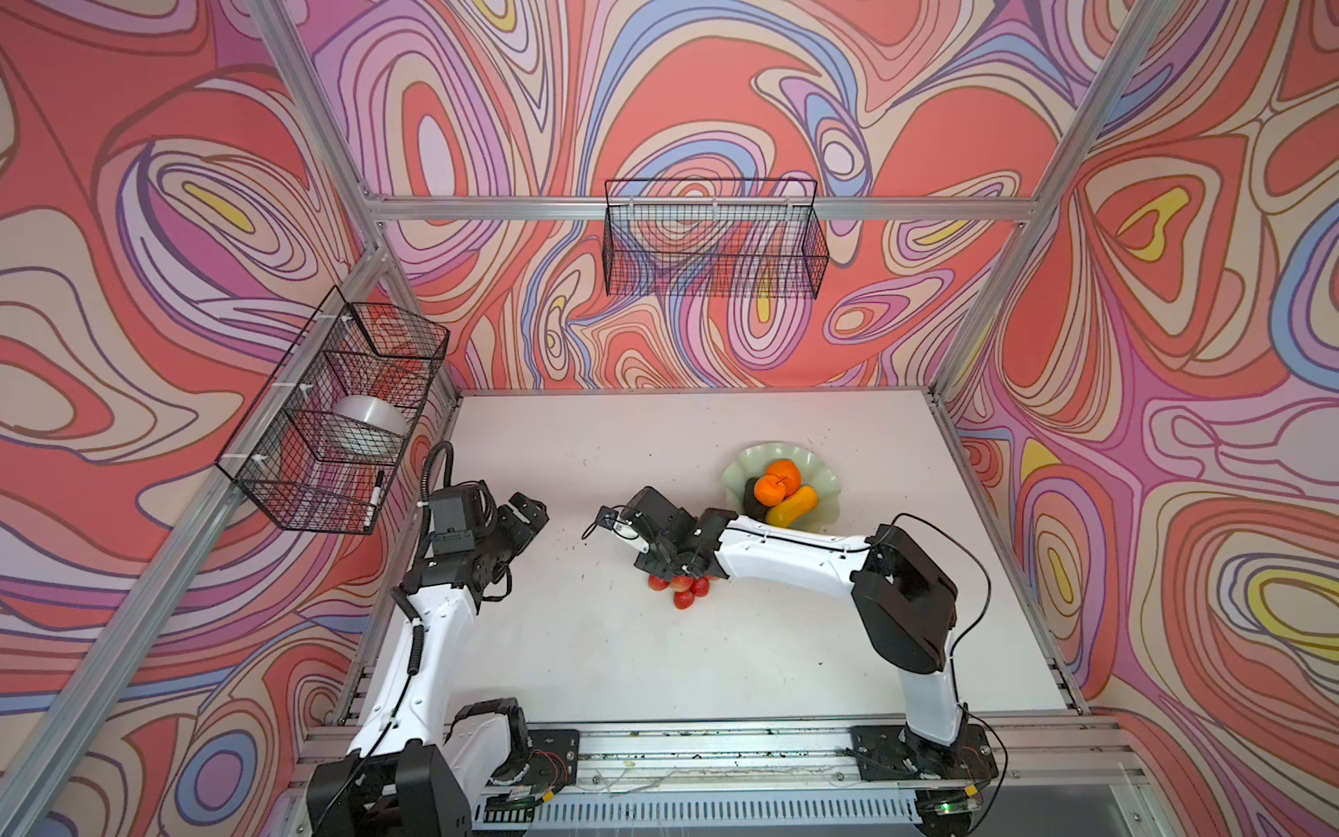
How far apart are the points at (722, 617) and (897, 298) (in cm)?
76.3
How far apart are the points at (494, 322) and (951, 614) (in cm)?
101.6
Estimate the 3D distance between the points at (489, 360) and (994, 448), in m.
1.136
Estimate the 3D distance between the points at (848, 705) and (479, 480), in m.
0.664
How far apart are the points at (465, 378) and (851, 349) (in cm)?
93.0
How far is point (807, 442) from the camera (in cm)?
114.0
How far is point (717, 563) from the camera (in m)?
0.627
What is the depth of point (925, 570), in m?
0.521
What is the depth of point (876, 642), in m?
0.520
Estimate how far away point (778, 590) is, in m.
0.920
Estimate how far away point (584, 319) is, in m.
1.134
